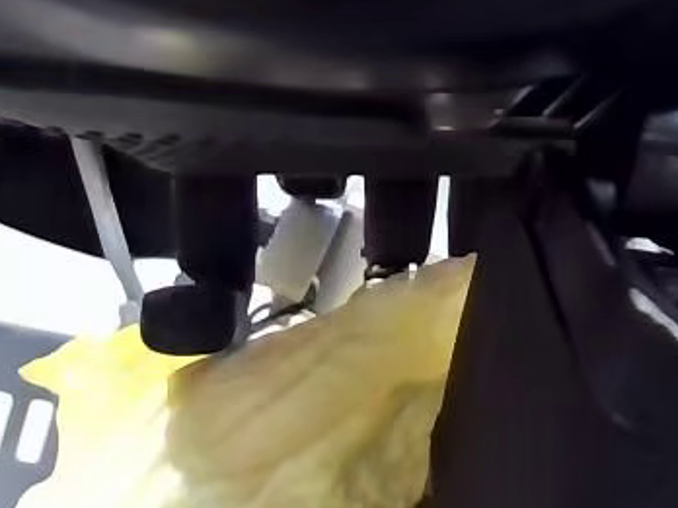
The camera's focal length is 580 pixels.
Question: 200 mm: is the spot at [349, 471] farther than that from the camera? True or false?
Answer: False

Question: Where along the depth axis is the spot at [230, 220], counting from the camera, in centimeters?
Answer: 12.3 cm

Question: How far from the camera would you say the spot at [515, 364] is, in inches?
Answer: 2.4 in

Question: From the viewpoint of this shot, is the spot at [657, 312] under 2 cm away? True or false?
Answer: False

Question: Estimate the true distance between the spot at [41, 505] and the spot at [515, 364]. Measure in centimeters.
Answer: 8.3 cm

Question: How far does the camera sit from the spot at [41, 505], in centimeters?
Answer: 9.7 cm

